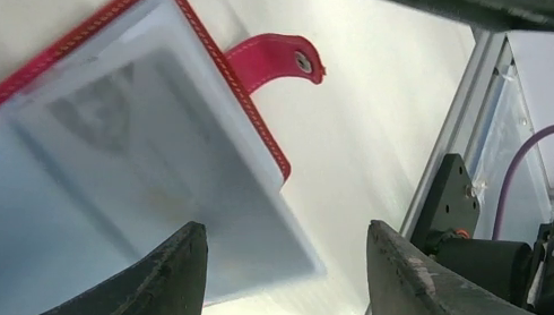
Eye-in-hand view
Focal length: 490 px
1. how far away is pixel x=354, y=0 from the camera in this shot
Answer in inches. Reply in plain English.
Around 11.3 inches.
2. how far away is pixel x=343, y=0 from the camera in this shot
Answer in inches. Reply in plain English.
Roughly 11.0 inches.
3. I need to know which of pixel x=482, y=48 and pixel x=8, y=17 is farther from the camera. Reply in plain English.
That's pixel x=482, y=48.
4. How do pixel x=508, y=203 and pixel x=379, y=56 compare, which is closer to the camera? Reply in plain English.
The closer one is pixel x=379, y=56.
5. Checking: how far is pixel x=477, y=124 from my camera right now, in inches? Reply in plain English.
16.8 inches, roughly.
